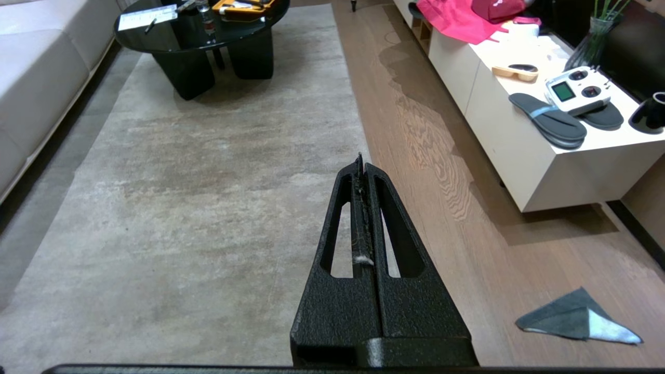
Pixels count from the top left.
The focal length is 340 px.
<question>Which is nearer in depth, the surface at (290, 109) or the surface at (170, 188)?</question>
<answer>The surface at (170, 188)</answer>
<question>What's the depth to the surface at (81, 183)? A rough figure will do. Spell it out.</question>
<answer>Five feet</answer>
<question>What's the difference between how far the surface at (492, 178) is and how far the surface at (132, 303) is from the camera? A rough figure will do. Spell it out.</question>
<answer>One foot</answer>
